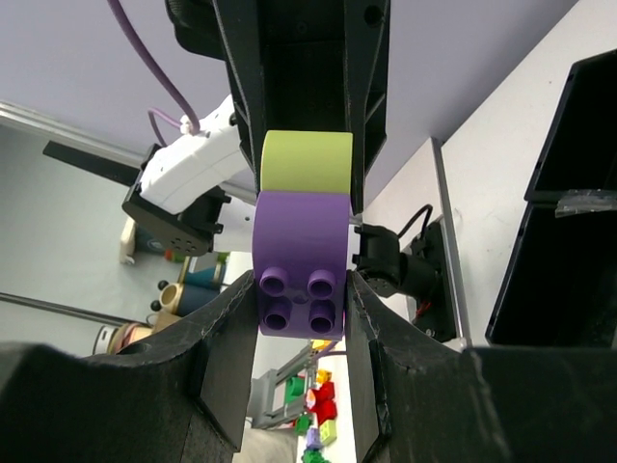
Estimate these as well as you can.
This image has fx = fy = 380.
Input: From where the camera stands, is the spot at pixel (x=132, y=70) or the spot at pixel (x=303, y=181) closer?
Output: It looks like the spot at pixel (x=303, y=181) is nearer.
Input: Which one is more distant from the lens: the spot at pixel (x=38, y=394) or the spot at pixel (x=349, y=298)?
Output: The spot at pixel (x=349, y=298) is deeper.
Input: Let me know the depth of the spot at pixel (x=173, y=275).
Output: The spot at pixel (x=173, y=275) sits about 102.9 inches away.
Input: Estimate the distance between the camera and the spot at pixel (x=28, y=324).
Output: Its depth is about 87.4 inches.
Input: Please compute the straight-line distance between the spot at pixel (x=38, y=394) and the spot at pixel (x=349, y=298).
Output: It's about 3.5 inches.
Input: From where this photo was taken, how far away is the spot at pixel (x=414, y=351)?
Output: I'd say 2.8 inches.
